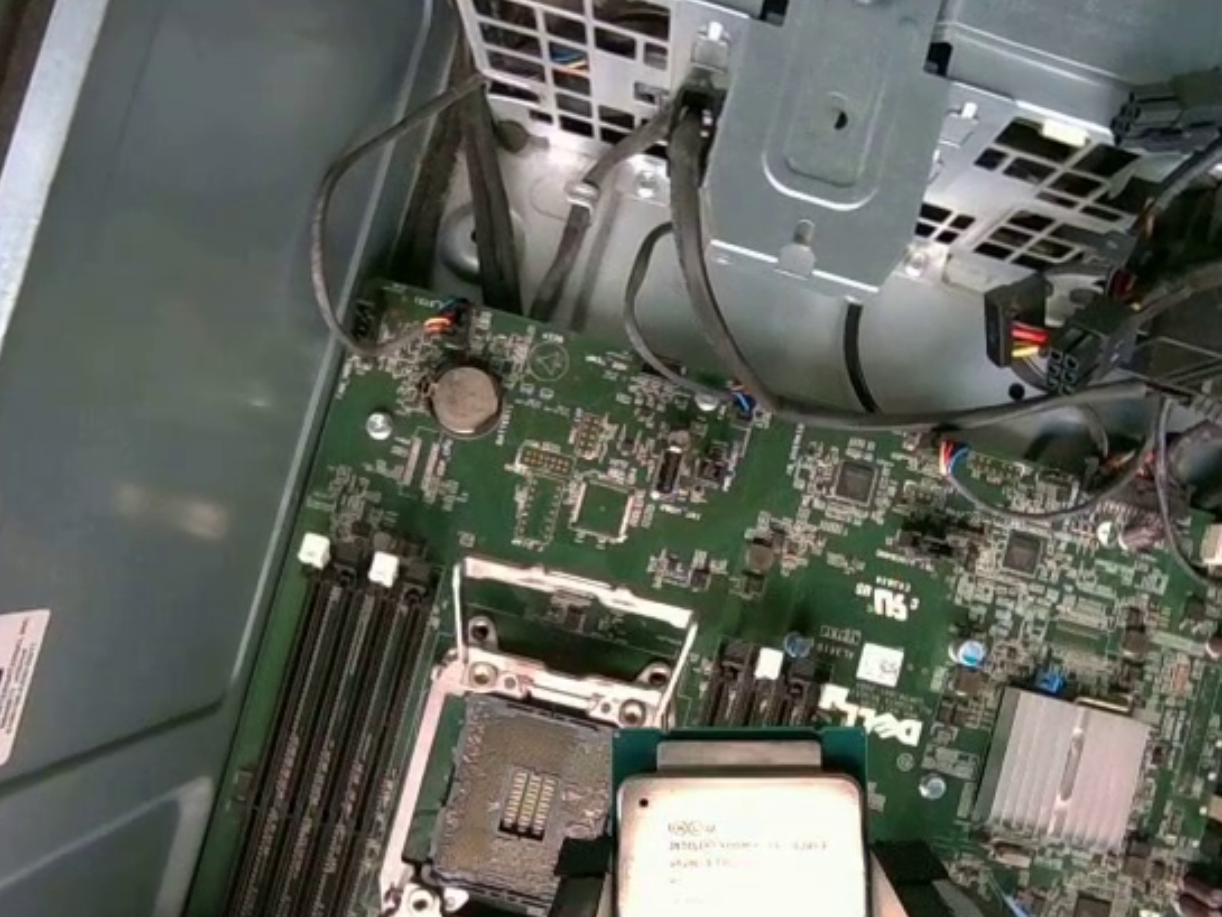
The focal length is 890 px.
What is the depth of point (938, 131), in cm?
20.0
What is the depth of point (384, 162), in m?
0.261
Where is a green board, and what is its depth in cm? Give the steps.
Position in the image: (557, 489)
Endpoints: (328, 419), (1210, 780)
Size in pixels = sqrt((1210 - 328)**2 + (780 - 419)**2) = 953 px
Actual size ~ 30.2 cm
Distance = focal length * actual size / size in pixels = 890 * 30.2 / 953 = 28.2 cm
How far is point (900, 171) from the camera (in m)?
0.199
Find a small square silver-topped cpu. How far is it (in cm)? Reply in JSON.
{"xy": [741, 866], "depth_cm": 14.6}
